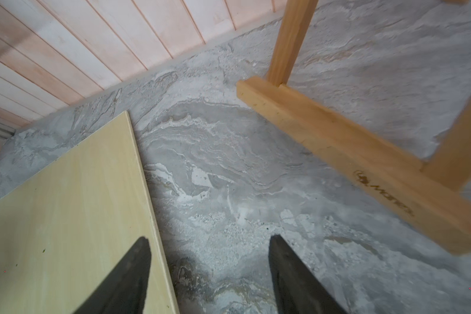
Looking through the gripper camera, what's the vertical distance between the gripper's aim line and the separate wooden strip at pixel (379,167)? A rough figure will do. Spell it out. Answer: Up by one centimetre.
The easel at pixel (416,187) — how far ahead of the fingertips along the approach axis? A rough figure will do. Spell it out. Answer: Four centimetres.
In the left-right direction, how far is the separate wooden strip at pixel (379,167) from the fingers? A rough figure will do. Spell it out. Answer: Right by eleven centimetres.
